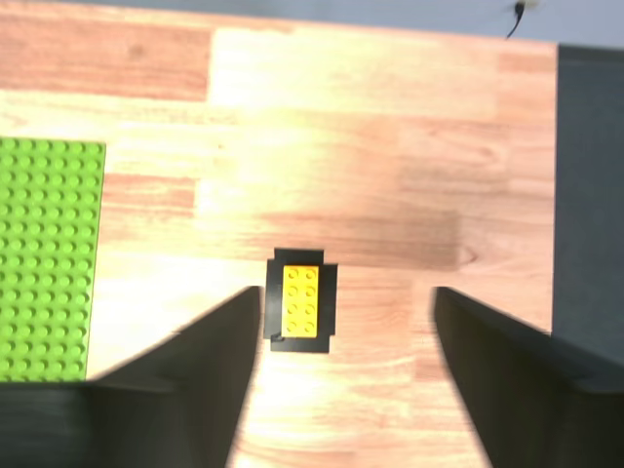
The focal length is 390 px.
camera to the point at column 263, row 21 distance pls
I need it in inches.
15.7 in.
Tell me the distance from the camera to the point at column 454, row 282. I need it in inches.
15.4 in.
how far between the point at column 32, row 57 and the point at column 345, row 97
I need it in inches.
12.6 in.
